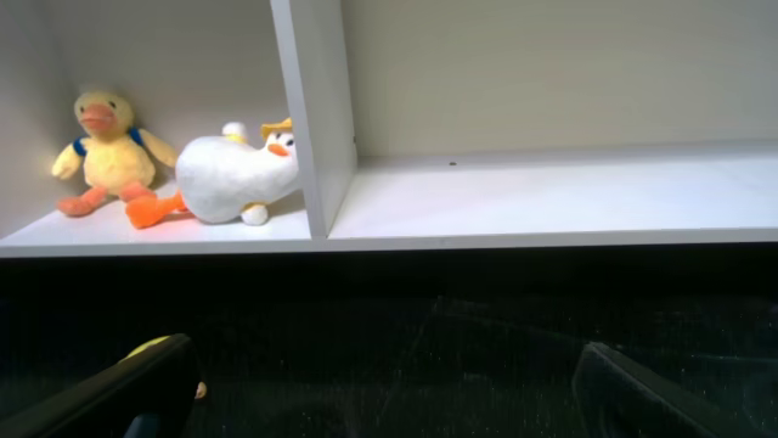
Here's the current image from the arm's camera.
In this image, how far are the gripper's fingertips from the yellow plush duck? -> 17 inches away.
